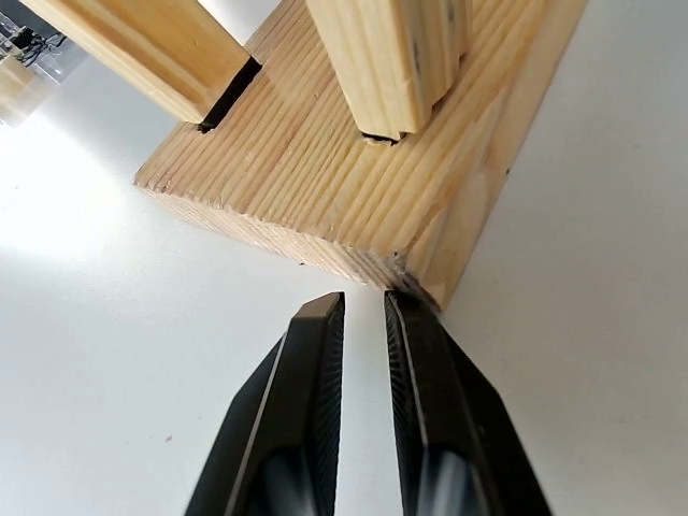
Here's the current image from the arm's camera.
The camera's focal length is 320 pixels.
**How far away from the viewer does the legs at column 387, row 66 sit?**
7.0 cm

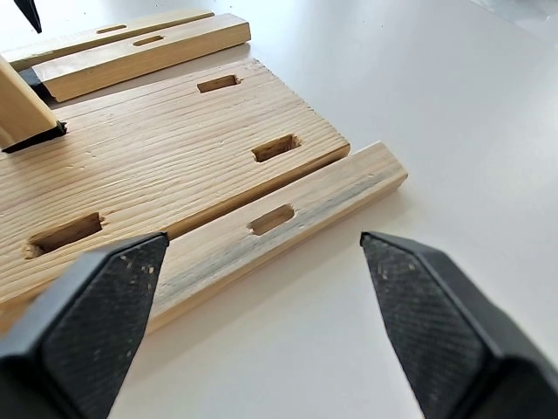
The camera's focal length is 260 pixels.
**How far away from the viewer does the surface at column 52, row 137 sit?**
17.0 cm

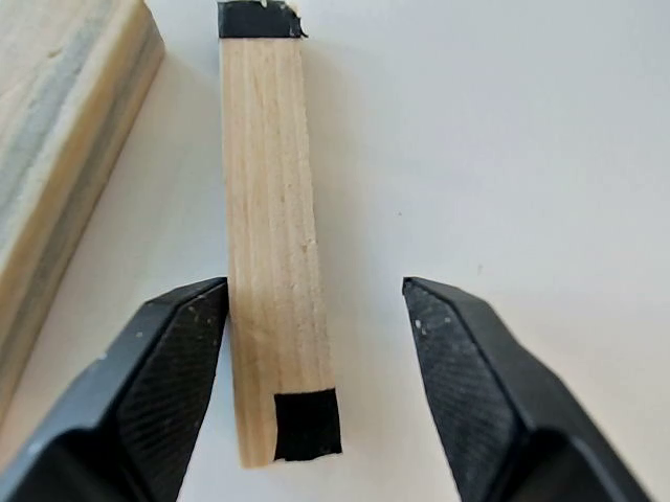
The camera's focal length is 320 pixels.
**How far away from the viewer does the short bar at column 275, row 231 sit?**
9.5 cm

